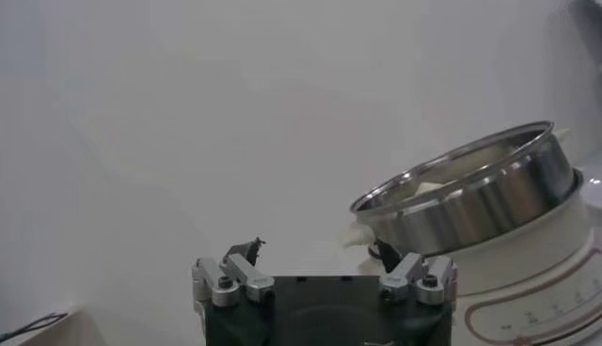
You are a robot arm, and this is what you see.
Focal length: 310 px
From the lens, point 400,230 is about 37.3 centimeters away.
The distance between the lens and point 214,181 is 73.5 centimeters.
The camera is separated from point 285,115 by 76.3 centimeters.
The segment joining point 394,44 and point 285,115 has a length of 35.1 centimeters.
